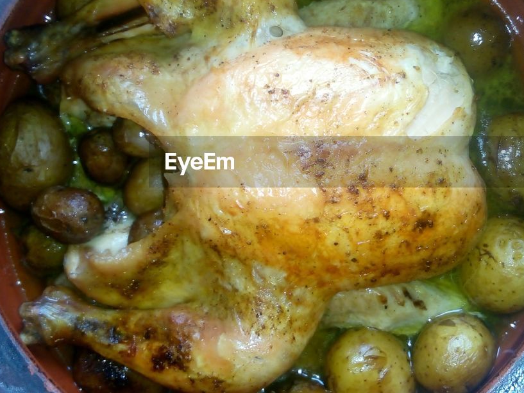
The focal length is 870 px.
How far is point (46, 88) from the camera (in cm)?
50.2
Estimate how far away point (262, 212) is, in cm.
43.7
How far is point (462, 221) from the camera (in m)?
0.45
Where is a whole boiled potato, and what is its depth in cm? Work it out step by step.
Pixel: (29, 153)
Edges: (20, 210), (36, 101)
Size in the image = √((36 - 20)² + (210 - 101)²) = 110 px
Real size ≈ 6.0 cm
Distance = focal length · real size / size in the image = 870 · 6.0 / 110 = 47.5 cm
